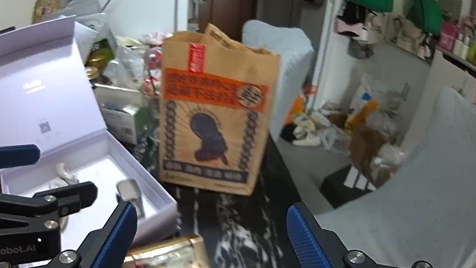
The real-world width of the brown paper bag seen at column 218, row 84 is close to 14.8 cm.
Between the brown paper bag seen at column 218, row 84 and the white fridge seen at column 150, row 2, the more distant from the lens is the white fridge.
